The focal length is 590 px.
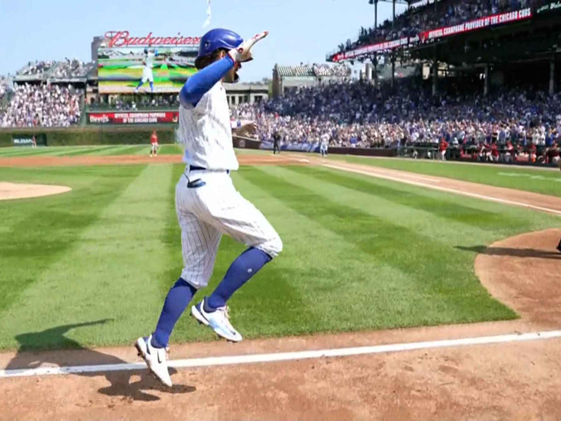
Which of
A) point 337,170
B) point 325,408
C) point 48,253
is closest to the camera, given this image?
point 325,408

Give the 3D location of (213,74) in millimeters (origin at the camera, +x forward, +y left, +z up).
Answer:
(3463, 391, 796)

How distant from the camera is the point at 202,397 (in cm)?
369

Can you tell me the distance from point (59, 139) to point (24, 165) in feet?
96.3

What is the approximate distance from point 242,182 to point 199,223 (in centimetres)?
1324

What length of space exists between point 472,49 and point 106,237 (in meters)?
40.1

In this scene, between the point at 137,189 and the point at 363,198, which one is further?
the point at 137,189

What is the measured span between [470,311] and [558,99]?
1311 inches

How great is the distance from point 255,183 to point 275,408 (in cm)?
1358

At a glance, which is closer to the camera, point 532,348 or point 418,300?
point 532,348

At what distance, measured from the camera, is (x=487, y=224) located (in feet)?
31.9

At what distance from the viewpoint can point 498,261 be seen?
712 cm

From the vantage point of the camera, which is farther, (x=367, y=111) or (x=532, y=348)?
(x=367, y=111)

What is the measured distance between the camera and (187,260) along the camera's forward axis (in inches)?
154

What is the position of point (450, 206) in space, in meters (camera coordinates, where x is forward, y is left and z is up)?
(11.87, -3.40, 0.08)

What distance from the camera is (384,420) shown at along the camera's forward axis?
339 cm

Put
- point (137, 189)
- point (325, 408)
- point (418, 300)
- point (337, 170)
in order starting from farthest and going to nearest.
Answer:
1. point (337, 170)
2. point (137, 189)
3. point (418, 300)
4. point (325, 408)

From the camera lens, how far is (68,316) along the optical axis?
5140 mm

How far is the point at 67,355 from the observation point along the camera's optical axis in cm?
436

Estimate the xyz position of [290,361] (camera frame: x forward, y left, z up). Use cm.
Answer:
(422, -7, -107)

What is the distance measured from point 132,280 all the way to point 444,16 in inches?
1772

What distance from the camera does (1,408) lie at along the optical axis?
140 inches

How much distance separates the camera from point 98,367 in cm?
414
